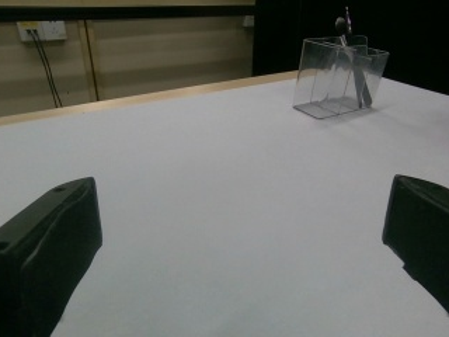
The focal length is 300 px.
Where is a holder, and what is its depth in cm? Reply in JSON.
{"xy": [343, 66], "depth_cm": 40.3}
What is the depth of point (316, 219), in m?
0.26
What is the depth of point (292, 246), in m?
0.23
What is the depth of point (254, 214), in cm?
26.0
